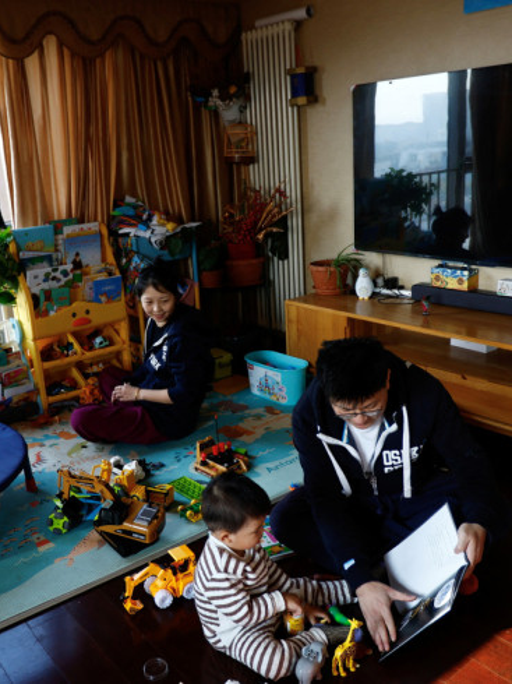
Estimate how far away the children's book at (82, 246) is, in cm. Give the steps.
Edge pixels: (85, 223), (85, 266)
Physical size ≈ 25.2 cm
Size in pixels = 266 - 223 = 43 px
Focal length ≈ 670 px
Depth = focal length * physical size / size in pixels = 670 * 25.2 / 43 = 392.7 cm
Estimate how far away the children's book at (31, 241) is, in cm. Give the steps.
Edge pixels: (15, 243), (55, 237)
Physical size ≈ 22.5 cm
Size in pixels = sqrt((55 - 15)^2 + (243 - 237)^2) = 40 px
Depth = focal length * physical size / size in pixels = 670 * 22.5 / 40 = 376.9 cm
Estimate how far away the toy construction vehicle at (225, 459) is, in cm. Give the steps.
Edge pixels: (193, 463), (250, 463)
Physical size ≈ 25.1 cm
Size in pixels = 250 - 193 = 57 px
Depth = focal length * physical size / size in pixels = 670 * 25.1 / 57 = 295.0 cm
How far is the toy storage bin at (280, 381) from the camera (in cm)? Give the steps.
Edge pixels: (245, 365), (308, 365)
Physical size ≈ 35.0 cm
Size in pixels = 308 - 245 = 63 px
Depth = focal length * physical size / size in pixels = 670 * 35.0 / 63 = 372.2 cm
